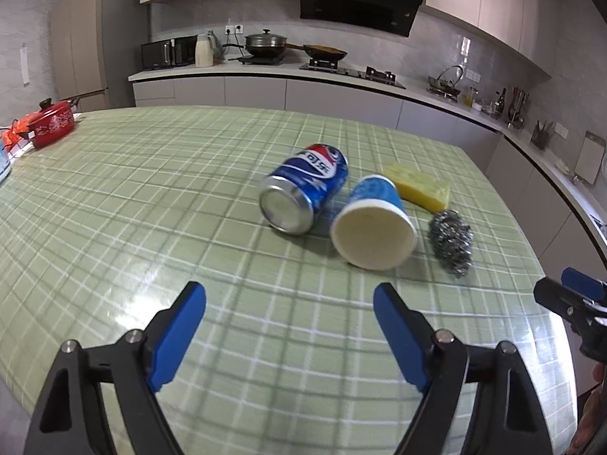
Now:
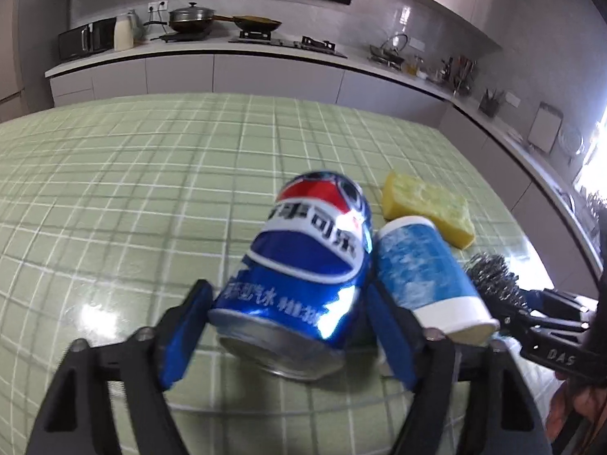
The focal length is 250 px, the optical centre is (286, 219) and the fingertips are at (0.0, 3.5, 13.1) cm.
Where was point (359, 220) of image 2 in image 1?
[334, 162]
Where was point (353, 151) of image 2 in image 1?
[373, 153]
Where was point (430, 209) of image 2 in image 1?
[411, 184]
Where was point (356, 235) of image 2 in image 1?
[330, 167]
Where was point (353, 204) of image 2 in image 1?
[331, 155]
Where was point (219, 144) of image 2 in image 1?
[282, 141]
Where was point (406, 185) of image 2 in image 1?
[398, 170]
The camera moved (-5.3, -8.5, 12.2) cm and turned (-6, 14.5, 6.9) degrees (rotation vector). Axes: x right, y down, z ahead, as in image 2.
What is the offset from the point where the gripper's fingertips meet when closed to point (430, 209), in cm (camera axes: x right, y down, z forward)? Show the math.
Same point in image 1: (411, 184)
Lens distortion: large, but it has little effect on this depth
Without the rotation = (411, 184) rotated by (6, -14.5, -6.9) degrees = (335, 151)
Shift in x = 335 - 430 = -95 px
Pixels from centre = 335 - 286 = 49 px
Depth = (focal length * move right - pixels from centre * move ahead) / shift = (250 * (-5.3) - 49 * 12.2) / (-95) = (-1325 - 597.8) / (-95) = -1922.8 / (-95) = 20.2 cm
Right of the camera ≈ 13.2 cm
Down from the camera ≈ -0.9 cm
From the fingertips = (right, down, depth) - fingertips = (13.2, -0.9, 20.2) - (0.0, 3.5, 13.1) = (13.2, -4.4, 7.1) cm
Would closing now pinch that exact spot? no
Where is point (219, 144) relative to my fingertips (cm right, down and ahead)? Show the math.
Same point in image 1: (282, 141)
Lens distortion: small
Without the rotation = (282, 141) rotated by (6, -14.5, -6.9) degrees = (204, 112)
Shift in y = 112 - 144 = -32 px
Pixels from centre = 112 - 219 = -107 px
Depth = (focal length * move down - pixels from centre * move ahead) / shift = (250 * (-8.5) - (-107) * 12.2) / (-32) = (-2125 - (-1305.4)) / (-32) = -819.6 / (-32) = 25.6 cm
Right of the camera ≈ -7.2 cm
Down from the camera ≈ -8.2 cm
From the fingertips = (right, down, depth) - fingertips = (-7.2, -8.2, 25.6) - (0.0, 3.5, 13.1) = (-7.2, -11.7, 12.5) cm
Would closing now pinch that exact spot? no
